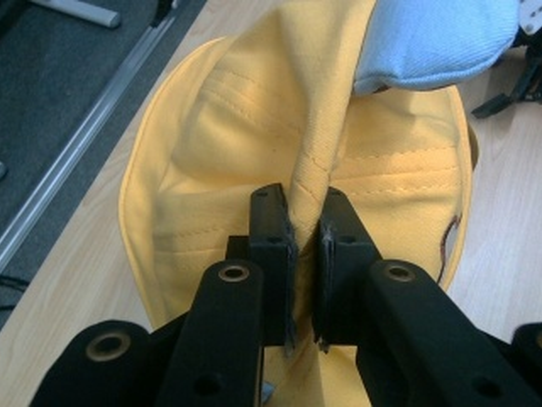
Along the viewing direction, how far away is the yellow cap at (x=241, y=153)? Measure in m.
0.145 meters
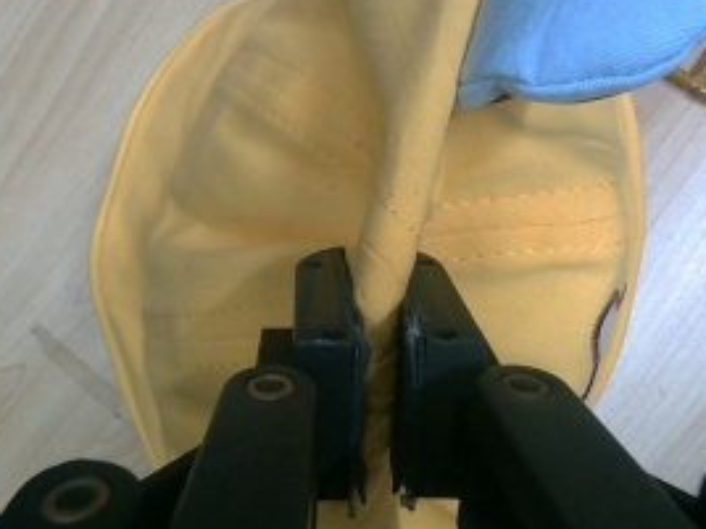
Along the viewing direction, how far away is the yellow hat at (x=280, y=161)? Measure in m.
0.149 meters
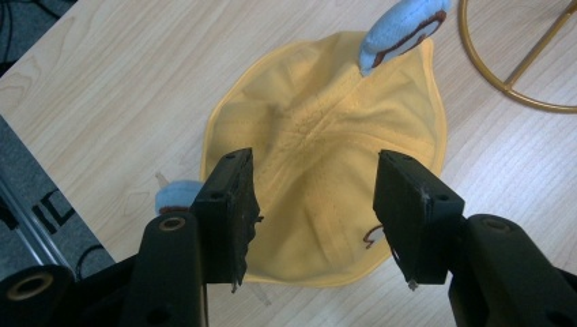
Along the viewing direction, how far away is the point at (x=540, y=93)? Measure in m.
0.231 meters
